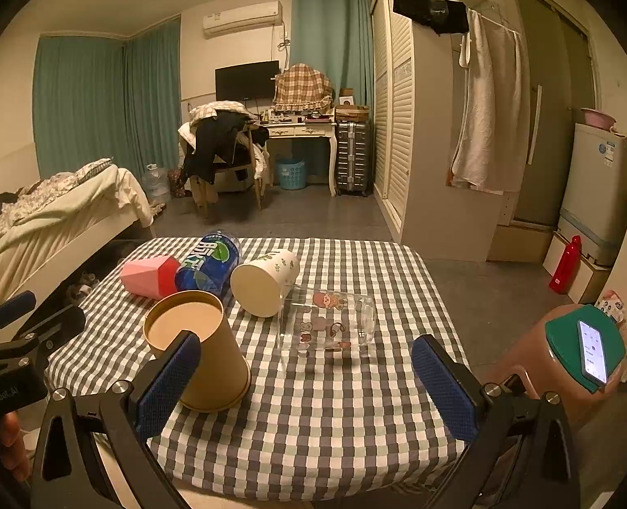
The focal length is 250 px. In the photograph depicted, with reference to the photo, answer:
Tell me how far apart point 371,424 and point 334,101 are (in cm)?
267.6

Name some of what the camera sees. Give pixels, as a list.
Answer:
- glass (328, 324)
- phone (588, 346)

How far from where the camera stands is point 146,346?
9.67 inches

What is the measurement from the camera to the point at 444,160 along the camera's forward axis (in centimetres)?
106.7

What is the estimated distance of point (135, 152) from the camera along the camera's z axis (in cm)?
271.8

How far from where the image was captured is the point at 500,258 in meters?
1.335

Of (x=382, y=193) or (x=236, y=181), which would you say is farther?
(x=236, y=181)

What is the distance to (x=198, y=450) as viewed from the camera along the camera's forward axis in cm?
14.9

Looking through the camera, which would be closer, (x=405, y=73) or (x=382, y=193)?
(x=405, y=73)

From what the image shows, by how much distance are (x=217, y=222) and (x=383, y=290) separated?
1.770 metres

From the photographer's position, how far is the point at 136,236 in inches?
59.32

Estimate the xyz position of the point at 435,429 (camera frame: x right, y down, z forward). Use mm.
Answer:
(110, 154, 166)

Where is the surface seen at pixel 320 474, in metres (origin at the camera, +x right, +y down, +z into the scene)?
(0.007, 0.168, 0.140)

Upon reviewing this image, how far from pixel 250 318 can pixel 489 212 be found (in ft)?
4.622

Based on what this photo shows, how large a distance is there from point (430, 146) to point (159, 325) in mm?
1250

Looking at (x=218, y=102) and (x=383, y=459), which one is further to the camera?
(x=218, y=102)

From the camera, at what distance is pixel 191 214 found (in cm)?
206.6

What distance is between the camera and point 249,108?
234.6 centimetres
